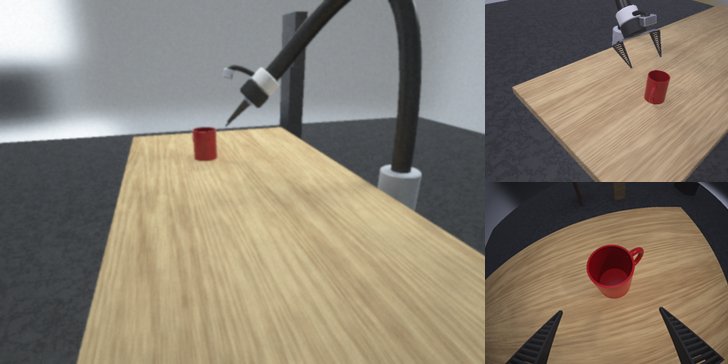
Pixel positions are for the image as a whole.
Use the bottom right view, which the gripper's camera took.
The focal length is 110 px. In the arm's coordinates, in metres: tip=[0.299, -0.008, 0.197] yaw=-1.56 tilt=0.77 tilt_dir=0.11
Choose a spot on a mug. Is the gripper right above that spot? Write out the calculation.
Mug: pixel (613, 269)
Going straight down, the gripper lands at: (616, 313)
Offset right in the picture ≈ -0.001 m
Offset up in the picture ≈ 0.090 m
Picture right, in the arm's axes = (cos(yaw), sin(yaw)) = (cos(-1.56), sin(-1.56)) = (0.011, -1.000)
Picture up, in the arm's axes = (-sin(yaw), cos(yaw)) = (1.000, 0.011)
Move = offset right × picture right + offset up × picture up = -0.001 × (0.011, -1.000) + 0.090 × (1.000, 0.011) = (0.090, 0.002) m
Target = tip + move = (0.299, -0.008) + (0.090, 0.002) = (0.389, -0.006) m
Length of the move = √(0.090² + 0.002²) = 0.090 m
Lined up (within 0.02 m)? 0.090 ≥ 0.02, so no
